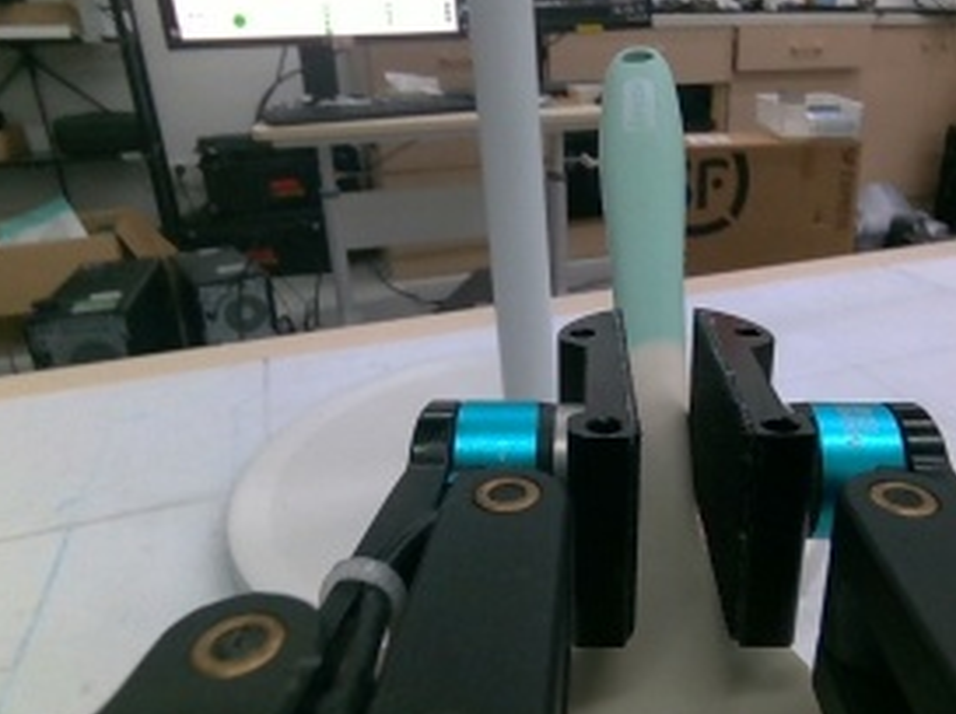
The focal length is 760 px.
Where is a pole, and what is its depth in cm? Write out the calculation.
Position in the image: (513, 169)
Opposite edges: (480, 164), (540, 160)
Span in the image = √((540 - 480)² + (164 - 160)²) = 60 px
True span ≈ 1.8 cm
Depth = focal length · true span / span in the image = 760 · 1.8 / 60 = 22.8 cm
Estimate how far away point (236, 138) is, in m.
2.509
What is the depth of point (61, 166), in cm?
257.0
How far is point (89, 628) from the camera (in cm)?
21.6
